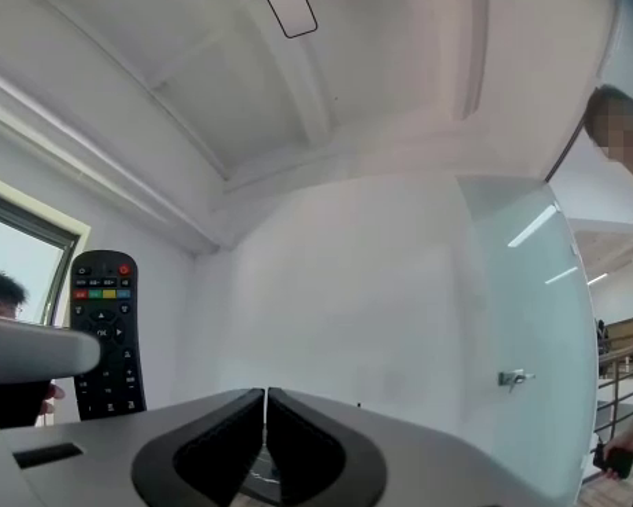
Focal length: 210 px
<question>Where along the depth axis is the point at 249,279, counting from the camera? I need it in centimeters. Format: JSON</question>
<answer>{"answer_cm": 162.2}</answer>
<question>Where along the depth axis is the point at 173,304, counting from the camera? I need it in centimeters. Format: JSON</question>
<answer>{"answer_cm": 159.5}</answer>
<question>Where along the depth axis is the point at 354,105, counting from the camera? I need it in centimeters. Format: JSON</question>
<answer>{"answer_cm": 203.7}</answer>
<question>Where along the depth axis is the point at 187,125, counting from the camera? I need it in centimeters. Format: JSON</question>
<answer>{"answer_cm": 195.5}</answer>
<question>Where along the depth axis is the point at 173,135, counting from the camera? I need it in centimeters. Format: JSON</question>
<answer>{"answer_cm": 186.7}</answer>
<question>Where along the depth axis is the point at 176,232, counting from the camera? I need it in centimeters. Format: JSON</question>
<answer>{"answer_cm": 158.3}</answer>
